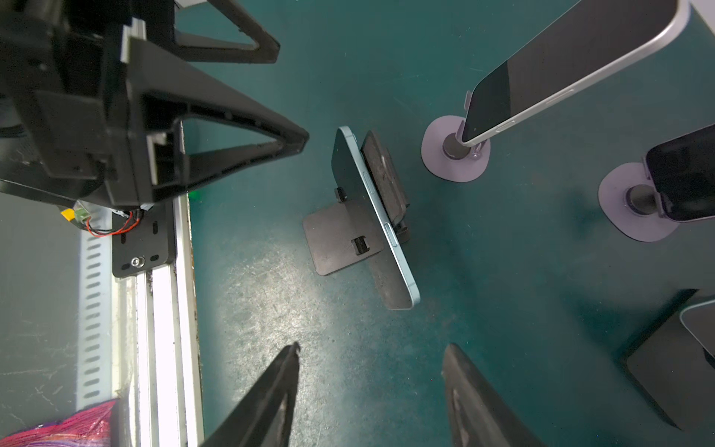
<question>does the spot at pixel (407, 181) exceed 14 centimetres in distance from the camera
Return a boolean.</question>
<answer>True</answer>
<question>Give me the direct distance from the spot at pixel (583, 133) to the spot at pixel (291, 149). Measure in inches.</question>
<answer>14.0 inches.</answer>
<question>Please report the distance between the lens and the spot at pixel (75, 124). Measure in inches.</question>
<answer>3.3 inches.</answer>
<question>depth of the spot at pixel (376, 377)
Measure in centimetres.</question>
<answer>25.7 centimetres.</answer>
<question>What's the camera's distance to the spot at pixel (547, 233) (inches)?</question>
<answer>11.1 inches.</answer>
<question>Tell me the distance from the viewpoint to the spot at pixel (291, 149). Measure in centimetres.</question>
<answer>14.1 centimetres.</answer>
